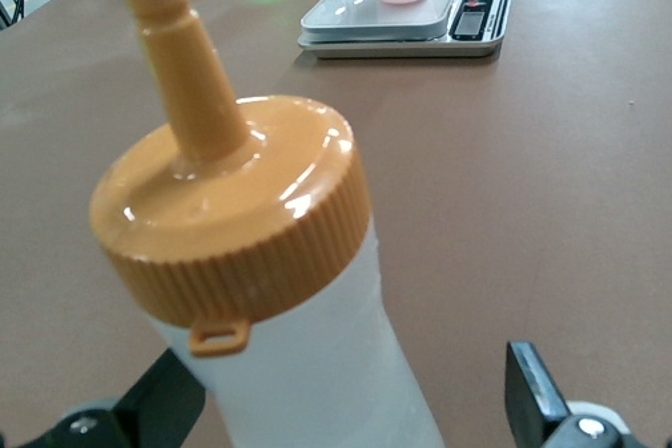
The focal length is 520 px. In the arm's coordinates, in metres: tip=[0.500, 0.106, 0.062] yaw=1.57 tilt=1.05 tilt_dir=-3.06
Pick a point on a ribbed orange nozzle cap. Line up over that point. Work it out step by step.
Ribbed orange nozzle cap: pixel (234, 212)
Where the gripper would land: (359, 351)
Error right in the image ~ -0.003 m
Error up in the image ~ -0.032 m, after correcting for the viewing angle (in raw pixels, the point is above the landing spot)
Image right, in the arm's axes = (cos(yaw), sin(yaw)) = (cos(1.57), sin(1.57)) = (0.001, 1.000)
Image up, in the arm's axes = (-sin(yaw), cos(yaw)) = (-1.000, 0.001)
Move = error right * image right + error up * image up = -0.003 * (0.001, 1.000) + (-0.032) * (-1.000, 0.001) = (0.032, -0.003) m
Target = tip + move = (0.500, 0.106) + (0.032, -0.003) = (0.532, 0.103) m
Length of the move = sqrt(0.032**2 + (-0.003)**2) = 0.032 m
Lined up to begin with (within 0.02 m)? 0.032 >= 0.02, so no
